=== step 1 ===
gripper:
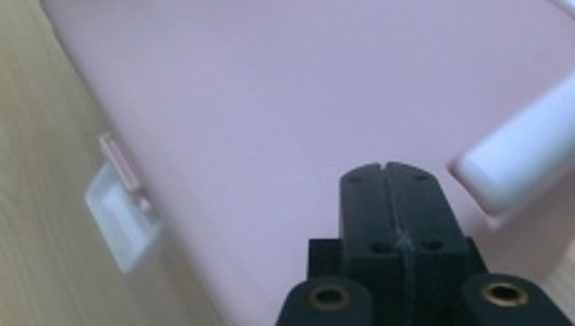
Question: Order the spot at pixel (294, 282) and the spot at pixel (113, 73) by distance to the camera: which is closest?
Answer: the spot at pixel (294, 282)

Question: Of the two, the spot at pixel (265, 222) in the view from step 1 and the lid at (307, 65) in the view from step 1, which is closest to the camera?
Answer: the spot at pixel (265, 222) in the view from step 1

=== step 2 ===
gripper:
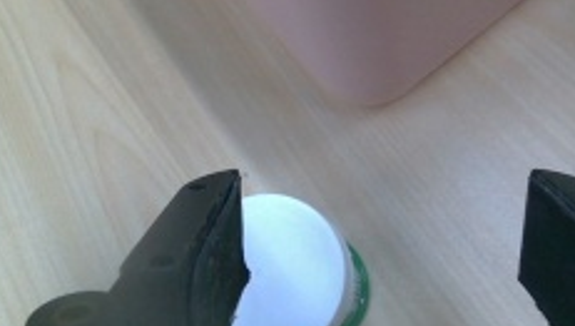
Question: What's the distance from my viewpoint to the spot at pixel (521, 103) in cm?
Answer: 18.1 cm

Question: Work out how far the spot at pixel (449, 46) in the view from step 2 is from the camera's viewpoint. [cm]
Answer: 18.1 cm

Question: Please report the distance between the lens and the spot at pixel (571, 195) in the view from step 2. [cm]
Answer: 8.5 cm

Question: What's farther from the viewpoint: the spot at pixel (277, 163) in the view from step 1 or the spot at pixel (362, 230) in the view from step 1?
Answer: the spot at pixel (277, 163) in the view from step 1

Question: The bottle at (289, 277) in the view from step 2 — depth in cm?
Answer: 12.8 cm

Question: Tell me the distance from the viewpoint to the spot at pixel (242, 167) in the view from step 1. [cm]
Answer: 15.8 cm

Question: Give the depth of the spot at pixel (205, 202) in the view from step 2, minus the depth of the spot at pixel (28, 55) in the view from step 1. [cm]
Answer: -36.6 cm

